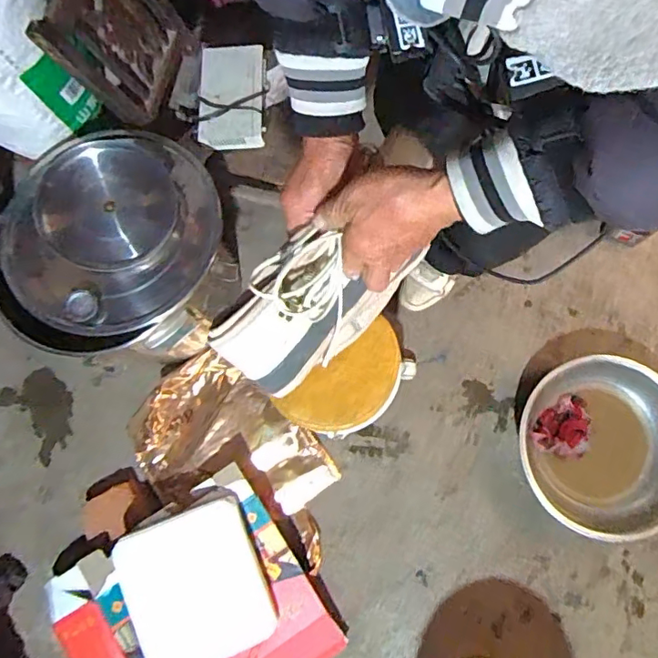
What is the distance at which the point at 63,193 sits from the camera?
0.919 meters

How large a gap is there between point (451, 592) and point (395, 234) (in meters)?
0.987

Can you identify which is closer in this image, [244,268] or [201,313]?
[201,313]

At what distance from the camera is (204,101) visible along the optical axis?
103.6cm

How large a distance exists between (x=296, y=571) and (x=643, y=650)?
72.9 centimetres

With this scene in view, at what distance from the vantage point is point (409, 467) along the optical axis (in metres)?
1.192

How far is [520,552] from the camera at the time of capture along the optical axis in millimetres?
1142

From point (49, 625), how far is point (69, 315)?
2.288ft

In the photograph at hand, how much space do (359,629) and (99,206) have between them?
0.968 meters

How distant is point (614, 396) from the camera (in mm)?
1117

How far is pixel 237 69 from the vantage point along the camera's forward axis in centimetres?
104.9

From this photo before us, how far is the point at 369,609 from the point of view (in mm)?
1158

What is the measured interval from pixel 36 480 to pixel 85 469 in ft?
0.306

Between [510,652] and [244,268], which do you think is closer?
[510,652]

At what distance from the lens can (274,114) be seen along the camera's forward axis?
1.038 m

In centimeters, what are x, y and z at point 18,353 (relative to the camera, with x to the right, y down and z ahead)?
(-73.4, 4.8, 136.5)

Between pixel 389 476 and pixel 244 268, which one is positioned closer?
pixel 389 476

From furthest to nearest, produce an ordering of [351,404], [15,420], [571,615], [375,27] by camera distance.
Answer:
[15,420]
[571,615]
[351,404]
[375,27]

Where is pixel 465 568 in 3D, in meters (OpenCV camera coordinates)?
(0.293, 0.498, 1.145)

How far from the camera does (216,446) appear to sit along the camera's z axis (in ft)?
4.004

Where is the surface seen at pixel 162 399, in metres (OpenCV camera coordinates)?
(-0.363, 0.150, 1.243)

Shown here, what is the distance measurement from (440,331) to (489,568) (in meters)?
0.509

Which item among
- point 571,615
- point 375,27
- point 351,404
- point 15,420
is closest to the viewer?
point 375,27
